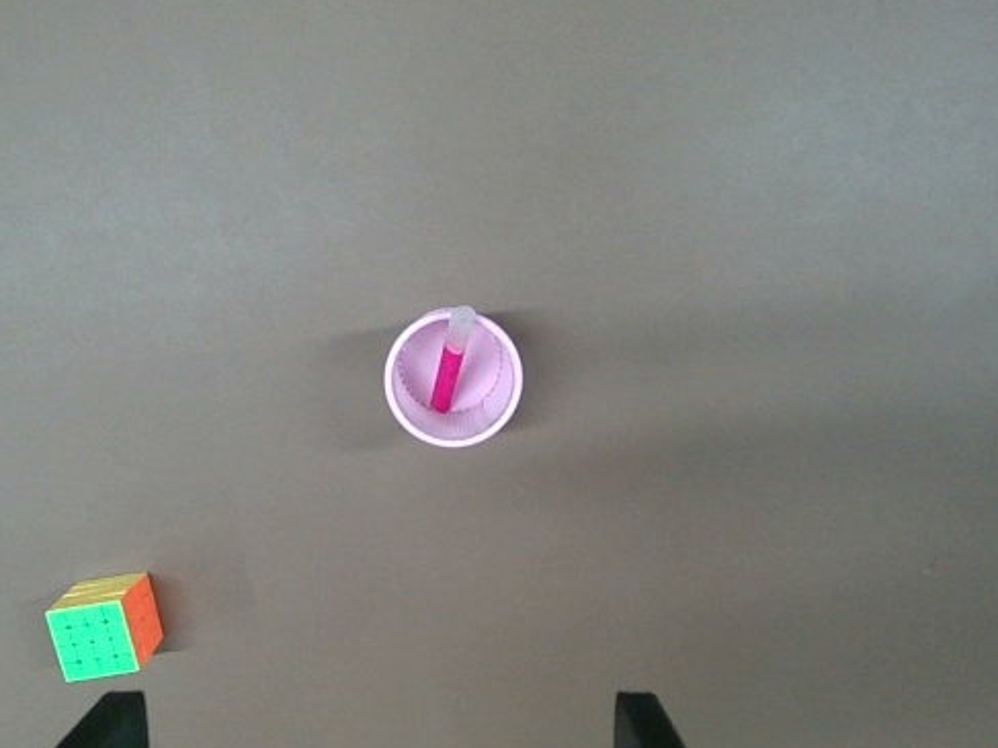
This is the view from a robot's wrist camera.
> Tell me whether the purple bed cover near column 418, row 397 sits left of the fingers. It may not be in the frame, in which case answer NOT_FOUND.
NOT_FOUND
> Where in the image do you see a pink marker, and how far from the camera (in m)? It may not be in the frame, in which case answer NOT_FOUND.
column 447, row 369, 0.557 m
